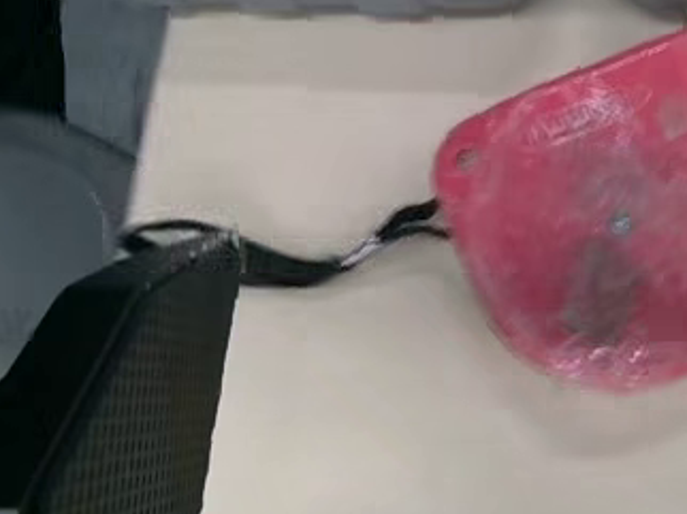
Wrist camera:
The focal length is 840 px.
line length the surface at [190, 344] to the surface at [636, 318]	0.089 meters
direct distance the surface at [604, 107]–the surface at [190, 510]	0.101 meters
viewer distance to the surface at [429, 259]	0.181 meters
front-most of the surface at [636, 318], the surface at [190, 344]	the surface at [190, 344]
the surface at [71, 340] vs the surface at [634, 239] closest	the surface at [71, 340]
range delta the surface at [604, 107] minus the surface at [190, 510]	0.061 meters
